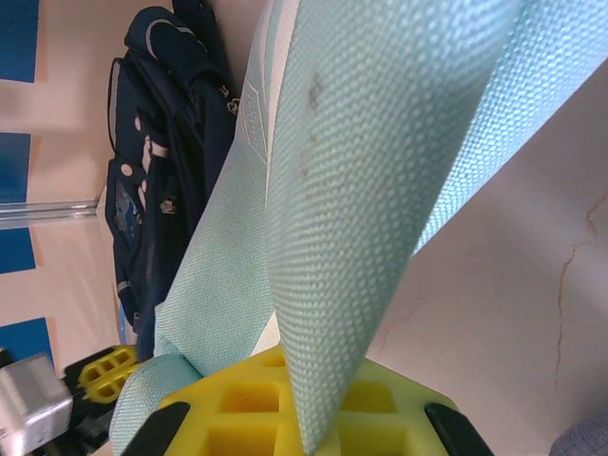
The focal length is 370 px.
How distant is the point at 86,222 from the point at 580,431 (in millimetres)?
987

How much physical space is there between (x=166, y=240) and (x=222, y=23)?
0.212 meters

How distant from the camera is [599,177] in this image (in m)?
0.163

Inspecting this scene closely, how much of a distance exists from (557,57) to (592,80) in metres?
0.132

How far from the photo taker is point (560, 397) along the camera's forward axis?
7.24 inches

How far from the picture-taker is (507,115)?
69mm

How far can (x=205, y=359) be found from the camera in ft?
0.449

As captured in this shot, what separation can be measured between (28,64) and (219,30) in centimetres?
33.9

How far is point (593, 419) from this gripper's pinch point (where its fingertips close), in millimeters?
143

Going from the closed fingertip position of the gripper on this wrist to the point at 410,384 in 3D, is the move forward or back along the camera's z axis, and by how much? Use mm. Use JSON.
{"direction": "back", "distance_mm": 24}

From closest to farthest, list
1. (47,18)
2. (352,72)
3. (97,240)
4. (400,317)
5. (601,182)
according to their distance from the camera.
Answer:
1. (352,72)
2. (601,182)
3. (400,317)
4. (47,18)
5. (97,240)

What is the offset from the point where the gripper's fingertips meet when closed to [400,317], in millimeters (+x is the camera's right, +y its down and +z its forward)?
(65, 27, 159)

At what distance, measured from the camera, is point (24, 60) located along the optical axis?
0.505 metres

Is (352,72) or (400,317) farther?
(400,317)

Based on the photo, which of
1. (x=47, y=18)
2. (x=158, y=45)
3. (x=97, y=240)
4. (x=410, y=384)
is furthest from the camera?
(x=97, y=240)

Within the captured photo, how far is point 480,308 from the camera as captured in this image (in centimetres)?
21.0

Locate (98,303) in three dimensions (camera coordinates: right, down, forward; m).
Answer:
(-0.464, 0.172, 0.844)

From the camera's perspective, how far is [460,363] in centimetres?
22.3

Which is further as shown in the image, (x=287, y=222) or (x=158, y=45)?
(x=158, y=45)

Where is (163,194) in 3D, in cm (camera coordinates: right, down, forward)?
(-12.0, -2.9, 32.2)

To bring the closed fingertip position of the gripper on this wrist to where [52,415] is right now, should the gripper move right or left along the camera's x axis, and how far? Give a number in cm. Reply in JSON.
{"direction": "left", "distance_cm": 15.4}

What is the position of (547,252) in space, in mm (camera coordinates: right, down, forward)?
(121, 12, 182)

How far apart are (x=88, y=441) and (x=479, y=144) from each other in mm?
322

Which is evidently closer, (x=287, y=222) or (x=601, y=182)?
(x=287, y=222)

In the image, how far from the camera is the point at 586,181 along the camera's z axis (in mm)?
167

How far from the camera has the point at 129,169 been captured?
0.423 m
